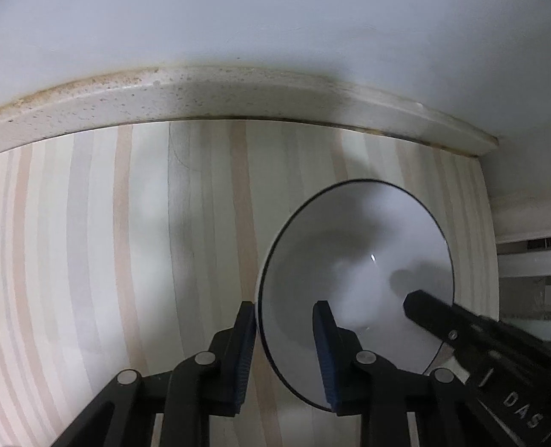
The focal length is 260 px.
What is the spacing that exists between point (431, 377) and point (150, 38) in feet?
0.703

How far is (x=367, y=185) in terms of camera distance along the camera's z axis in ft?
0.447

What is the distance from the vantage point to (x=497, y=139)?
266mm

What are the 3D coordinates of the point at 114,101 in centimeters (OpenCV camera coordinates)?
(-12.1, -9.4, 15.4)

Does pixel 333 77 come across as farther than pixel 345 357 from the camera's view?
Yes

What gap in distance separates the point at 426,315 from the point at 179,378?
0.128 metres

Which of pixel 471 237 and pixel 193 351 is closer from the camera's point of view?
pixel 193 351

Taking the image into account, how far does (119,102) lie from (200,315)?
16.9 cm

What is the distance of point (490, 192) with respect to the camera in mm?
322

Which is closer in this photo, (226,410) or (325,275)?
(226,410)

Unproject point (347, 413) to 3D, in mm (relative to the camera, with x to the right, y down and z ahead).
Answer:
(20, 54, 59)

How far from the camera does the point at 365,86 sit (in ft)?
0.633

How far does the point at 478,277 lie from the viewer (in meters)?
0.268

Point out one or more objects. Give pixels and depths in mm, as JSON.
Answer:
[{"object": "white bowl", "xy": [358, 258], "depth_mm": 149}]

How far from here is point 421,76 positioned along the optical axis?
171 millimetres

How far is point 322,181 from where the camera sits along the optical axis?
21.1 centimetres

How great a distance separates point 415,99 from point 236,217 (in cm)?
20.0

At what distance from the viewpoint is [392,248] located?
0.146 m
